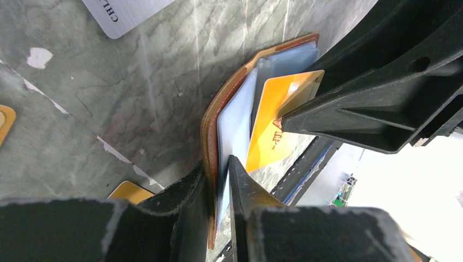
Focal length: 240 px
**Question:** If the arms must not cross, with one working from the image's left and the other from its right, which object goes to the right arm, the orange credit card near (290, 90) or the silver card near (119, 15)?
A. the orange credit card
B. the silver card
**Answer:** A. the orange credit card

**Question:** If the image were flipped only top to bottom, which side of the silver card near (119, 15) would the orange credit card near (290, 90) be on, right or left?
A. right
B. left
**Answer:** A. right

